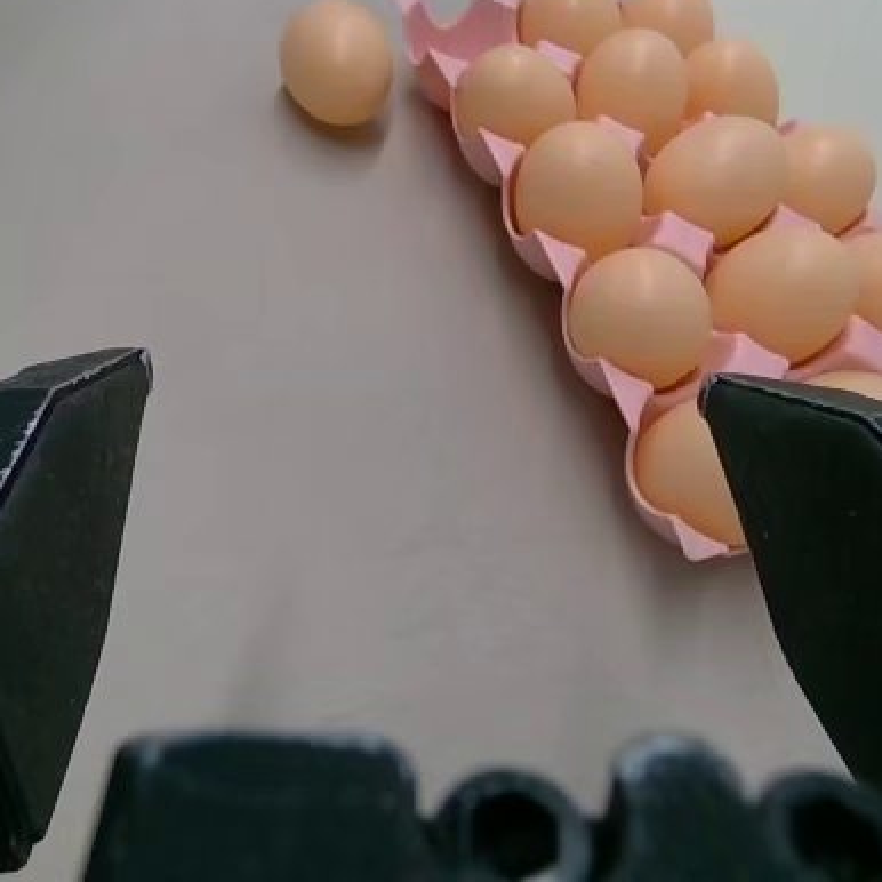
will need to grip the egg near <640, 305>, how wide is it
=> Roughly 3.8 centimeters
